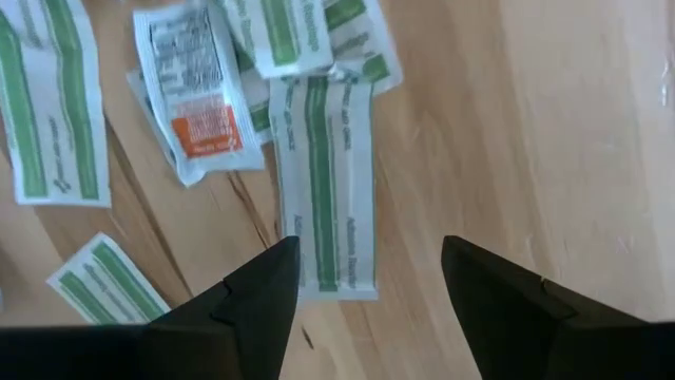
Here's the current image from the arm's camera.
If the green strip at 19,116 were nudged toward the picture's centre line, which way would it travel, right or left?
right

Does moving the green strip at 19,116 leftward, as the camera sees it, eat into the gap between it and the white packet at 320,109?
no

